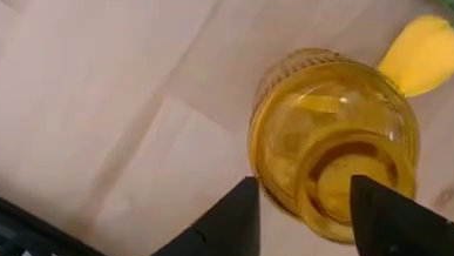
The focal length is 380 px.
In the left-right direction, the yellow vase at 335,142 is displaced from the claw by 0.9 cm right.
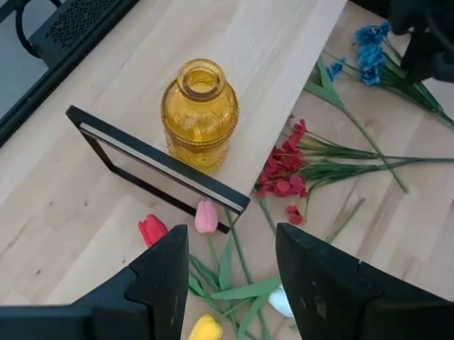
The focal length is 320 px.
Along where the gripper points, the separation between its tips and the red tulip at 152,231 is 27.9 cm.
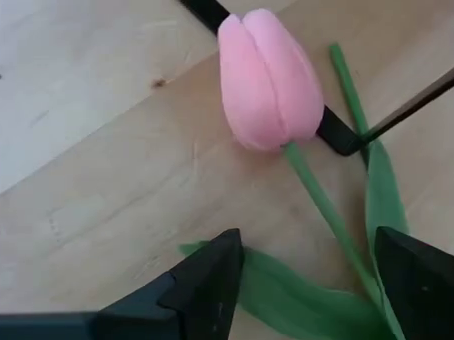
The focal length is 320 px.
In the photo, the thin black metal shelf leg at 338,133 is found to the right of the gripper.
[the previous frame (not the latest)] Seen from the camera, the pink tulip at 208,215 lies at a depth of 43.9 cm.
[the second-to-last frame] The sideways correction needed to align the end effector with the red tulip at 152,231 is 7.7 cm left.
